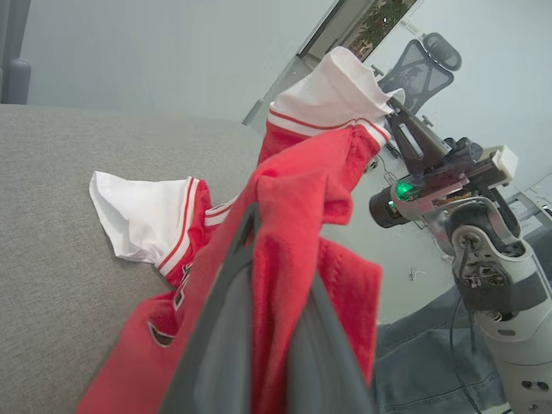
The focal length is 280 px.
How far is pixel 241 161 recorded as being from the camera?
54.9 cm

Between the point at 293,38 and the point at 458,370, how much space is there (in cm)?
106.8

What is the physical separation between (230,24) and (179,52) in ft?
0.542

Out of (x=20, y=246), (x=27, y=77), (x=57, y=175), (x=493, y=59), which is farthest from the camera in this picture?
(x=493, y=59)

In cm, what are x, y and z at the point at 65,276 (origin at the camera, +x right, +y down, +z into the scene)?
(-17.6, 5.9, 22.2)

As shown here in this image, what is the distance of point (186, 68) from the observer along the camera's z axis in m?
0.787

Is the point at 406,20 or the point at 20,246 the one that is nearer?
the point at 20,246

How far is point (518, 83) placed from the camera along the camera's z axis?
2.589m

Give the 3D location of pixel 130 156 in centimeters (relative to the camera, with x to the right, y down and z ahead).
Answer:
(-19.3, -6.7, 35.6)

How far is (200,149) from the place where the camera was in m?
0.480

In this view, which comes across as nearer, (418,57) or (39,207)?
(39,207)

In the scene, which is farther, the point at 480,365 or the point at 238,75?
the point at 238,75

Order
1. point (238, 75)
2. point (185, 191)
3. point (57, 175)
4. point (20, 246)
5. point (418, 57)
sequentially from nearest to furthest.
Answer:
point (20, 246) → point (57, 175) → point (185, 191) → point (238, 75) → point (418, 57)

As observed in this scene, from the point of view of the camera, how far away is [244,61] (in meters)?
0.930

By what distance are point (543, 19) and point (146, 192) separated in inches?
143.59

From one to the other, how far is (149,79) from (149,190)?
22.03 inches

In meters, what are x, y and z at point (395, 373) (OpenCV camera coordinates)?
(0.269, 0.374, 0.647)

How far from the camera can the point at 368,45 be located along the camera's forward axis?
3.757 meters

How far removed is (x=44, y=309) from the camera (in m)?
0.200

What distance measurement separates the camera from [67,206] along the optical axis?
0.257 m

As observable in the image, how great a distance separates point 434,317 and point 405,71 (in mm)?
2000

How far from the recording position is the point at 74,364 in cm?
19.5

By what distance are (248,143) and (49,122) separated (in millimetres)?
383
